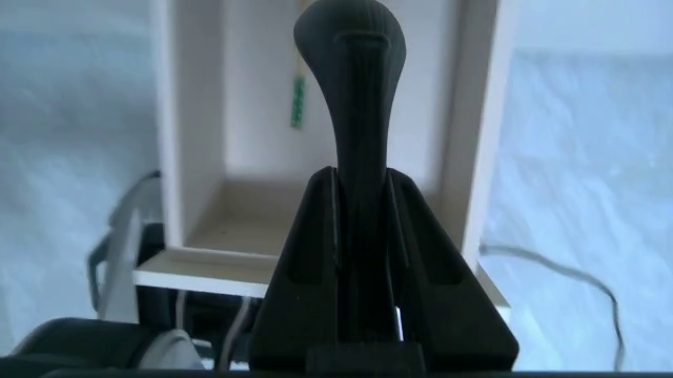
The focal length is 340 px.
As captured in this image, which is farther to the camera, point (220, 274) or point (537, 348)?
point (537, 348)

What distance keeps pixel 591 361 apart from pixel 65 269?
1532mm

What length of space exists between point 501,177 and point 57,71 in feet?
3.73

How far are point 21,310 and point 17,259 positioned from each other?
182 mm

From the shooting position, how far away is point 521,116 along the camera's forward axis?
78.0 cm

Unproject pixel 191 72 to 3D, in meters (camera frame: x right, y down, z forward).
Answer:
(-0.169, -0.137, 0.403)

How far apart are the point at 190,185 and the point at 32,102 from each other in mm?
797

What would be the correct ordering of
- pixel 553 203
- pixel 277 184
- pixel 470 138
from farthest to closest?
1. pixel 553 203
2. pixel 277 184
3. pixel 470 138

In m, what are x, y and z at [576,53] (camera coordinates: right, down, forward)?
(0.525, -0.296, 0.736)

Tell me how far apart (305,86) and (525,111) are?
1.826 feet

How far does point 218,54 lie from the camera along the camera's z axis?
46.5 cm

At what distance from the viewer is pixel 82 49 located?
840 millimetres

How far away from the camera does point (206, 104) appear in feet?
1.46

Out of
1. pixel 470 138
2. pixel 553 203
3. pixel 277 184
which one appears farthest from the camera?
pixel 553 203

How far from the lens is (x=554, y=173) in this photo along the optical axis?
80.5 centimetres

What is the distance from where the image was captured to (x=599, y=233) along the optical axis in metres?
0.83

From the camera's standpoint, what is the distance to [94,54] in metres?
0.84

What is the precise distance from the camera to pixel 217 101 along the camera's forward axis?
476 millimetres

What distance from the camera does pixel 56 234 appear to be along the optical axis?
39.10 inches

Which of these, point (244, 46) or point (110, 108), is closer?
point (244, 46)

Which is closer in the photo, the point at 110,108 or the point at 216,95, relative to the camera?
the point at 216,95

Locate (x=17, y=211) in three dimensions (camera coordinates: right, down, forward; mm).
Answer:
(-912, 64, 978)

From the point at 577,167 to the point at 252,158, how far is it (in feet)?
2.46
